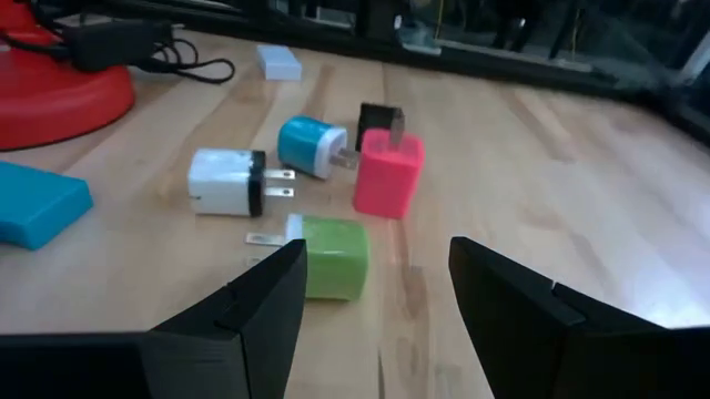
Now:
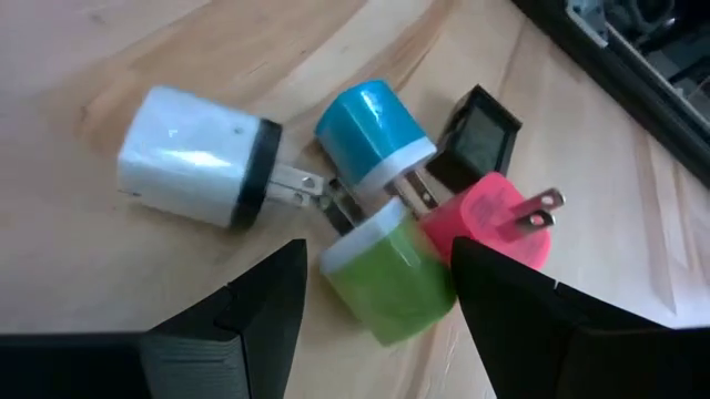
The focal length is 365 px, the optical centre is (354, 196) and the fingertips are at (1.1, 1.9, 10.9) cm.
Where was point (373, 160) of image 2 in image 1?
[313, 147]
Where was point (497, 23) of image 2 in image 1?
[365, 74]
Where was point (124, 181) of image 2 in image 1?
[193, 189]
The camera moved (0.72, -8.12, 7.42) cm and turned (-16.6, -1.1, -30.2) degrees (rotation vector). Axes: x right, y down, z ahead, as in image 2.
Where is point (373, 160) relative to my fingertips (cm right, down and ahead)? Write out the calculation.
In image 1: (313, 147)
Lens distortion: small
Corrected for the turn = (313, 147) rotated by (16.6, 1.1, 30.2) degrees = (378, 23)
Parallax in y = 23 - 160 = -137 px
Pixels from centre = 23 - 196 = -173 px
Depth = (focal length · move down - pixels from centre · move ahead) / parallax = (365 · (-8.12) - (-173) · 7.42) / (-137) = (-2963.8 - (-1283.66)) / (-137) = -1680.14 / (-137) = 12.3 cm
Right of the camera = (x - centre x) · depth / focal length = (373 - 354) · 12.3 / 365 = 0.6 cm
Down from the camera = (y - centre y) · depth / focal length = (160 - 196) · 12.3 / 365 = -1.2 cm
Offset = (right, down, depth) - fingertips = (0.6, -1.2, 12.3) - (1.1, 1.9, 10.9) = (-0.5, -3.1, 1.4) cm
If I closed now, would that point be between the fingertips? no
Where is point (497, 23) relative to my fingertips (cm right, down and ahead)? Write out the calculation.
In image 1: (365, 74)
Lens distortion: small
Corrected for the turn = (365, 74) rotated by (16.6, 1.1, 30.2) degrees = (473, -26)
Parallax in y = -26 - 23 = -49 px
Pixels from centre = -26 - 196 = -222 px
Depth = (focal length · move down - pixels from centre · move ahead) / parallax = (365 · (-8.12) - (-222) · 7.42) / (-49) = (-2963.8 - (-1647.24)) / (-49) = -1316.56 / (-49) = 26.9 cm
Right of the camera ≈ 10.7 cm
Down from the camera ≈ -12.9 cm
Offset = (right, down, depth) - fingertips = (10.7, -12.9, 26.9) - (1.1, 1.9, 10.9) = (9.6, -14.8, 16.0) cm
If I closed now, would that point be between the fingertips? no
